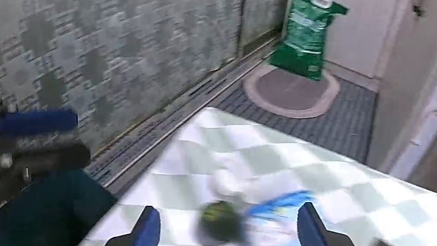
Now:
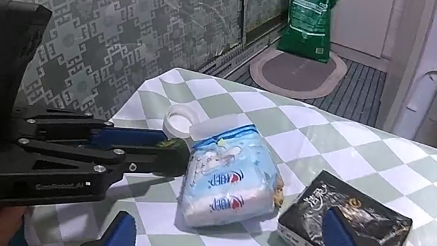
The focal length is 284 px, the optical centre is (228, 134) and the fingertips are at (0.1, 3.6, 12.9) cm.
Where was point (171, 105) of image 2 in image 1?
[214, 156]
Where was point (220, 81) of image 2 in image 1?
[257, 127]
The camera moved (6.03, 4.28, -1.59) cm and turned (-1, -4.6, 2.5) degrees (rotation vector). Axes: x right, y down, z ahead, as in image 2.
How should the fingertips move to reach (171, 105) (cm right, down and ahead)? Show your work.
In image 1: (214, 156)
Lens distortion: small
Without the rotation = (214, 156) rotated by (1, 4.6, -2.5) degrees = (238, 151)
Disparity in x = 238 - 171 = 67 px
Pixels from centre = 238 - 228 = 10 px
Depth = (focal length * move right - pixels from centre * move ahead) / disparity = (284 * 6.03 - 10 * (-1.59)) / 67 = (1712.52 - (-15.9)) / 67 = 1728.42 / 67 = 25.8 cm
Right of the camera = (x - centre x) * depth / focal length = (171 - 228) * 25.8 / 284 = -5.2 cm
Down from the camera = (y - centre y) * depth / focal length = (105 - 134) * 25.8 / 284 = -2.6 cm
Offset = (right, down, depth) - fingertips = (-5.2, -2.6, 25.8) - (0.1, 3.6, 12.9) = (-5.3, -6.2, 12.9) cm
Between the fingers? no
